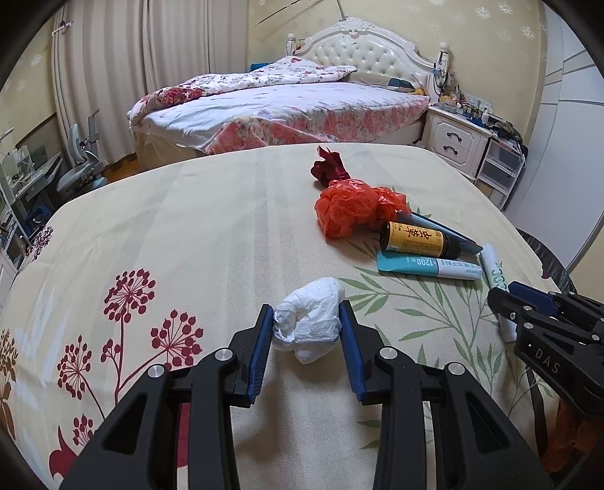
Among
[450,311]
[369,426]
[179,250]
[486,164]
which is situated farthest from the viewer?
[486,164]

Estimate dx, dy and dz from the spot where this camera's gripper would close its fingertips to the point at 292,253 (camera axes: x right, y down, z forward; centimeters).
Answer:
(-1.0, -3.5, 5.1)

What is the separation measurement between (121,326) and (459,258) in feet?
0.950

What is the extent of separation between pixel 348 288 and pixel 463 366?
0.103m

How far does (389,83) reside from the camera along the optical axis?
1380 mm

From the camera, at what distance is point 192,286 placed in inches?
6.16

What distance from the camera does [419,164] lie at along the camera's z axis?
0.308 meters

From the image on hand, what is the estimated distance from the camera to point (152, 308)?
0.463 feet

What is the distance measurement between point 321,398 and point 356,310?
0.063 metres

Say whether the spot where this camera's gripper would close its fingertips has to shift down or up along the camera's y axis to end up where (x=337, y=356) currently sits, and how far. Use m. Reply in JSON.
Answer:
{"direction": "down", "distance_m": 0.025}

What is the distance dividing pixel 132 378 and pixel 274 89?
129.3 cm

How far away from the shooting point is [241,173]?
273mm

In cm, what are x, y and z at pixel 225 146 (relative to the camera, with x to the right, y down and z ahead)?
(-17.3, -23.3, 44.5)

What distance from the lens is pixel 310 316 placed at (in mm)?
104

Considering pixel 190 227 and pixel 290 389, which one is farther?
pixel 190 227

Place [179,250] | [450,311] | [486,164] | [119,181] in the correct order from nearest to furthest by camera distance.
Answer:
[450,311], [179,250], [119,181], [486,164]

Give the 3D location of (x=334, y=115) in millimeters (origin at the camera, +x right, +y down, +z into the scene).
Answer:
(103, -488, 708)

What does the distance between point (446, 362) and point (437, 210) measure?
0.171 meters

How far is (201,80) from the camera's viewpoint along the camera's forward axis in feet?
4.319

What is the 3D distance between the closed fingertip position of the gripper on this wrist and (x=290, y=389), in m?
0.045

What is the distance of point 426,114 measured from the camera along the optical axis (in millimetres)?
1355

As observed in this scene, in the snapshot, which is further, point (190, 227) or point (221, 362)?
point (190, 227)

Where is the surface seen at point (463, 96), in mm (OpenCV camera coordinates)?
(1375, -1363, 1299)

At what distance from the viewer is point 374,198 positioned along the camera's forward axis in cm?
17.0

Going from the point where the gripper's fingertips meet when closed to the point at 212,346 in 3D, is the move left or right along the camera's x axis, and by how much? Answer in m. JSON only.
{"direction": "left", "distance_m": 0.057}

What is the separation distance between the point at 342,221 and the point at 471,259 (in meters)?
0.133

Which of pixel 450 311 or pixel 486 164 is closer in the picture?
pixel 450 311
